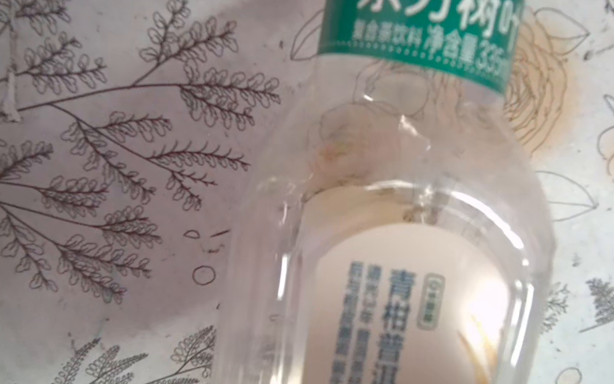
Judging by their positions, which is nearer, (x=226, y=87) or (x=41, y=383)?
(x=226, y=87)

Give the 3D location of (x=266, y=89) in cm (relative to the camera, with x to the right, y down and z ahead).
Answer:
(-1.0, -2.5, 12.0)

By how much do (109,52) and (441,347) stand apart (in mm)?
103

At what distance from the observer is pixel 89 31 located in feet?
0.39

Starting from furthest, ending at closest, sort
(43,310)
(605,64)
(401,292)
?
1. (43,310)
2. (605,64)
3. (401,292)

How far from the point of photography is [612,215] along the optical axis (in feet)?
0.41

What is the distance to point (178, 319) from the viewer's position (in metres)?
0.14

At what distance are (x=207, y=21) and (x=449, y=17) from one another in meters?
0.07

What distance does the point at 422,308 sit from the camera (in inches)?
2.66

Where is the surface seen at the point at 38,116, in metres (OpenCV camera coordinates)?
(-0.068, -0.018, 0.124)

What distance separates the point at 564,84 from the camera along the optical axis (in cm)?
11.7

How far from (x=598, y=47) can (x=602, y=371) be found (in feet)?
0.32

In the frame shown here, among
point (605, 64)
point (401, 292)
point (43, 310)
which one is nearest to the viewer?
point (401, 292)

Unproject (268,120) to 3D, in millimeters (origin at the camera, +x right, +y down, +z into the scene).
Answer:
(-10, -18, 122)

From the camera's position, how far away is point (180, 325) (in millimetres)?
137

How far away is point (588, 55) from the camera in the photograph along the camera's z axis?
11.5 cm

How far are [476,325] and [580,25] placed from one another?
0.09 meters

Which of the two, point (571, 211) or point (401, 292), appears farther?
point (571, 211)

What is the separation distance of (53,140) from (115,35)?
1.22 inches

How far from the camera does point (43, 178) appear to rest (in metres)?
0.13

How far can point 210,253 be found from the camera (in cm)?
13.2

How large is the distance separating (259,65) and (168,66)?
0.02 metres
